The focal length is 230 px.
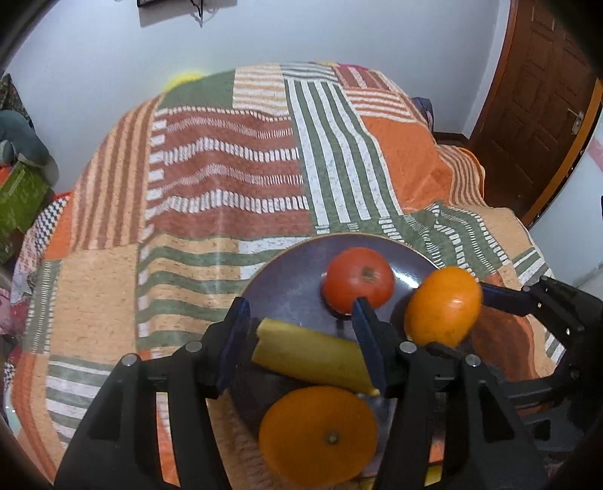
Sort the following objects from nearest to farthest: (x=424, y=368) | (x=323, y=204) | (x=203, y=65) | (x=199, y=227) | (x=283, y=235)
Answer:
(x=424, y=368), (x=199, y=227), (x=283, y=235), (x=323, y=204), (x=203, y=65)

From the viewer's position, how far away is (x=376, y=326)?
0.090 meters

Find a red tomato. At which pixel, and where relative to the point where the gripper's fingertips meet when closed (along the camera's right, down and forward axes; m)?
(358, 279), offset (0.034, -0.013, 0.006)

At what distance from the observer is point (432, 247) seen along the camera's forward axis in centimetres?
19.9

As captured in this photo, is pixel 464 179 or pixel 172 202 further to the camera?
pixel 464 179

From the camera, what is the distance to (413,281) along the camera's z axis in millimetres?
175

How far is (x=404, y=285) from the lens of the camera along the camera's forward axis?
17.5cm

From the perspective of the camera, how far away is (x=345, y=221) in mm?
244

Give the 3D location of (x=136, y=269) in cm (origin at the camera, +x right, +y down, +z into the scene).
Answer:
(-16.2, 2.5, 18.3)

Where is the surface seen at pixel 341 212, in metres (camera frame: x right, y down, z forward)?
(0.042, -0.033, 0.248)

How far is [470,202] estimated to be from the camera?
1.008 feet

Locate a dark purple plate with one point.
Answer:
(286, 279)

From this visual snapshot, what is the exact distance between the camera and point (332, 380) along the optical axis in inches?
4.65

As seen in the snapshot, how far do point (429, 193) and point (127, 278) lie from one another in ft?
1.149

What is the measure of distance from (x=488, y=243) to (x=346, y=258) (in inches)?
8.16

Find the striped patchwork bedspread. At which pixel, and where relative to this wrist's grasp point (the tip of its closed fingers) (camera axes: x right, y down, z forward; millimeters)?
[226, 170], offset (-77, -110, 90)

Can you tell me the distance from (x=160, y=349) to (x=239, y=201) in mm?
152

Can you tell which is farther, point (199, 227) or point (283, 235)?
point (283, 235)

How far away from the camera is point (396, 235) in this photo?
229mm

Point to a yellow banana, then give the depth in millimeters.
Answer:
(313,356), 125 millimeters

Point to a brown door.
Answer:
(535, 94)

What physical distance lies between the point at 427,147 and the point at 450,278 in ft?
0.786
